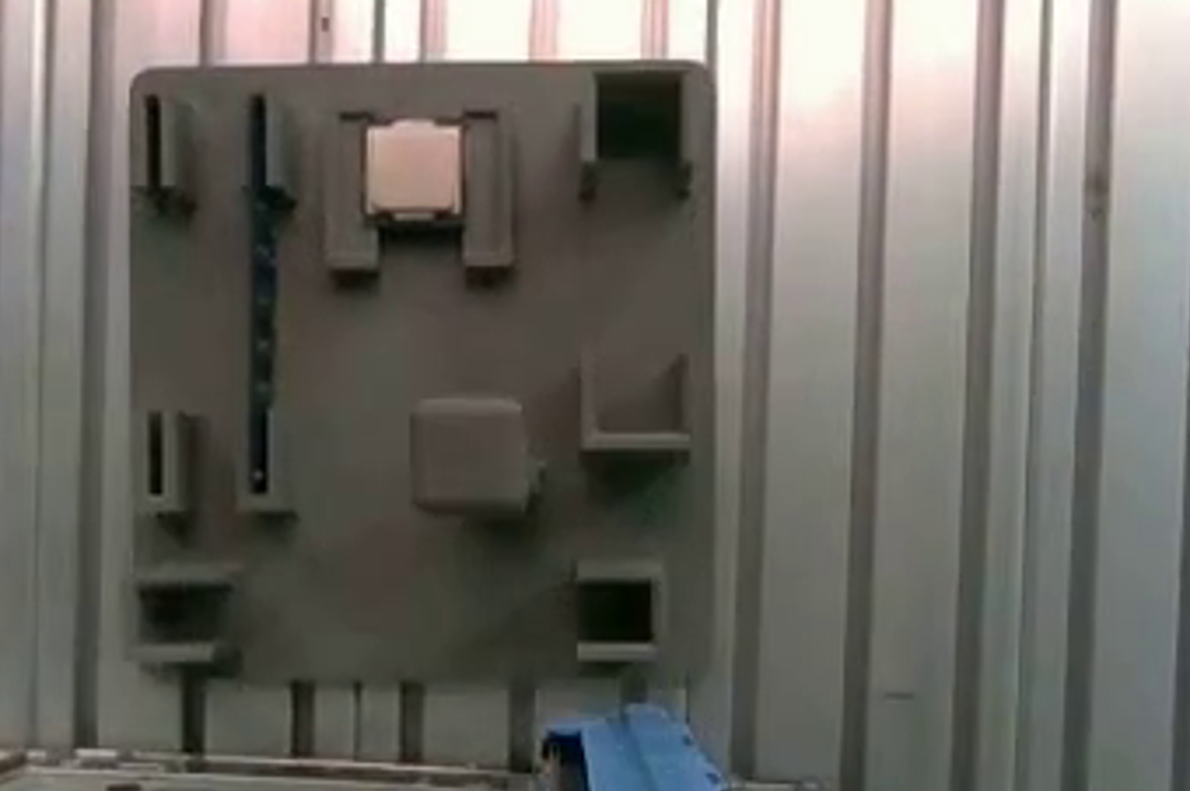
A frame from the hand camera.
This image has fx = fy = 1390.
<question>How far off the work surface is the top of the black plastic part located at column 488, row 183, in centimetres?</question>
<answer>It reaches 2 cm.</answer>
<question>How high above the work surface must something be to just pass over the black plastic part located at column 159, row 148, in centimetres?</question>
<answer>It reaches 3 cm.</answer>
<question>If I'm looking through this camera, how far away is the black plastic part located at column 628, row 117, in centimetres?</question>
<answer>I'd estimate 47 cm.</answer>
